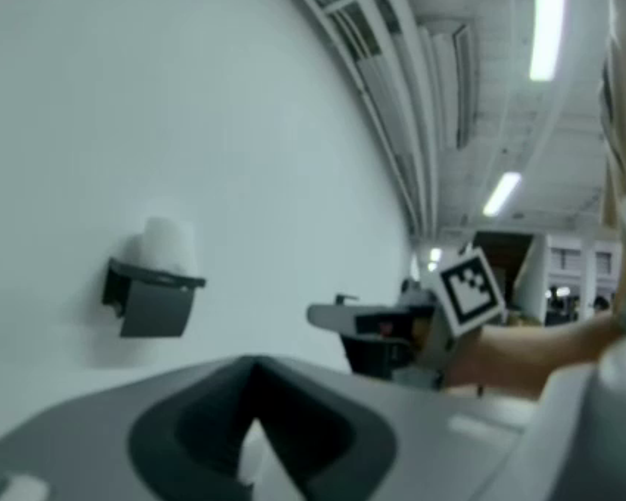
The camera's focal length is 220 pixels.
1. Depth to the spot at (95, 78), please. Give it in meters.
0.219
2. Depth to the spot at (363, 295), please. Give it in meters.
1.753
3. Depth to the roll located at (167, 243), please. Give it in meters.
0.327
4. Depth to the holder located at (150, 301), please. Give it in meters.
0.301
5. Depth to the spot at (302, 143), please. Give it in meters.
0.859
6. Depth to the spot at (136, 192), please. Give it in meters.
0.334
